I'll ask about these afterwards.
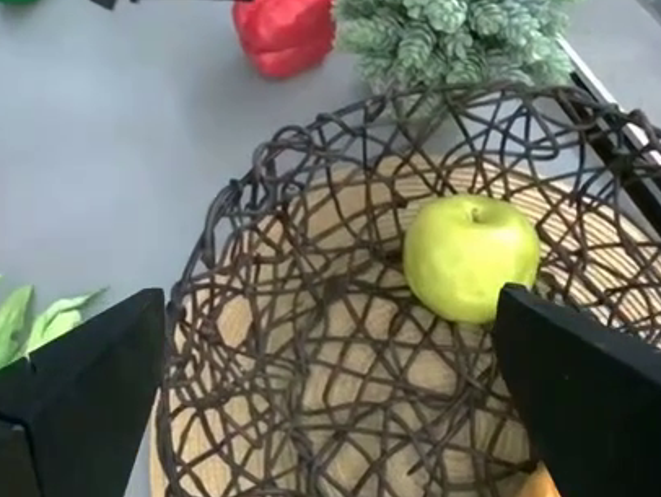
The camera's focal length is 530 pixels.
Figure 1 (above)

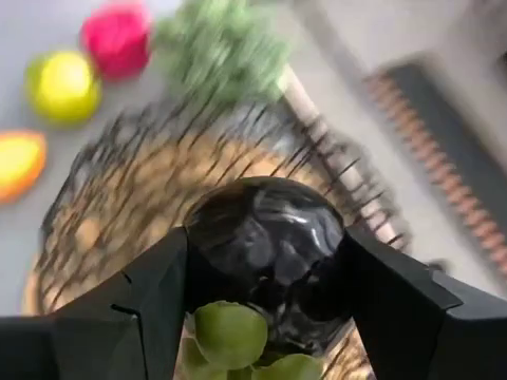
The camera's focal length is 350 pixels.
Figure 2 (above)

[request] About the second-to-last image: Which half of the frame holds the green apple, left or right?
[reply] Right
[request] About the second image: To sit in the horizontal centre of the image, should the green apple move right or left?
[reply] Right
